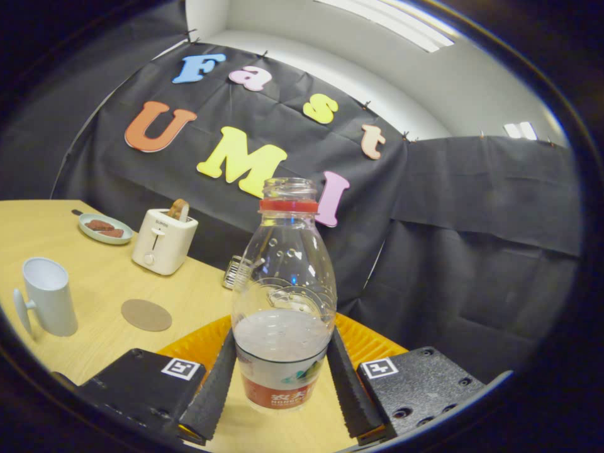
closer to camera (the point at column 391, row 304 vs the point at column 214, row 131): The point at column 214, row 131
lens-to-small plate located at column 105, row 228 distance: 417 mm
the point at column 138, row 319 distance to camera: 225 mm
the point at column 231, row 191 range from camera: 820 mm
the point at column 194, row 217 behind the point at column 223, row 284 (depth): 222 mm
depth at the point at column 375, row 172: 1140 mm
